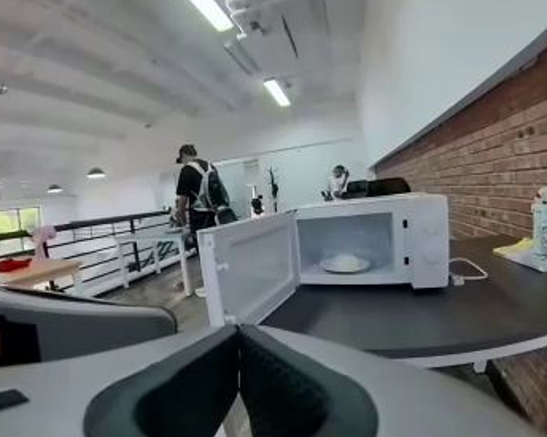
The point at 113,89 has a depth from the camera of 3504 millimeters.
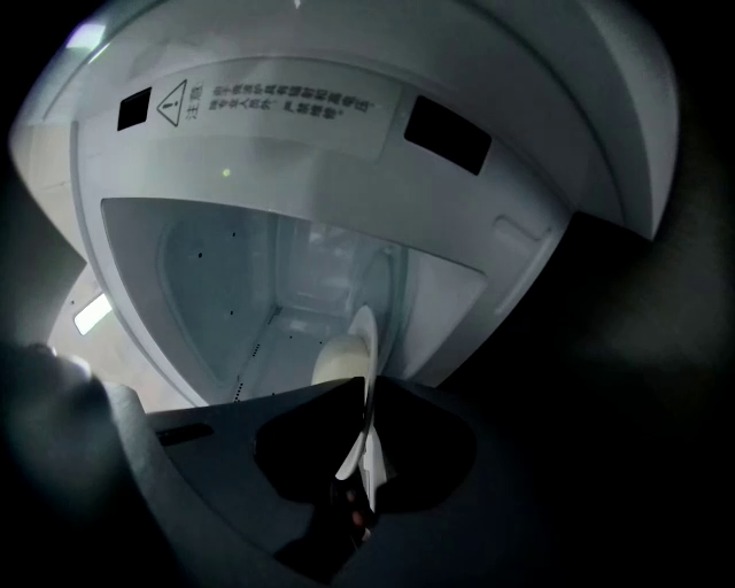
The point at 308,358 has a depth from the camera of 309 millimeters.
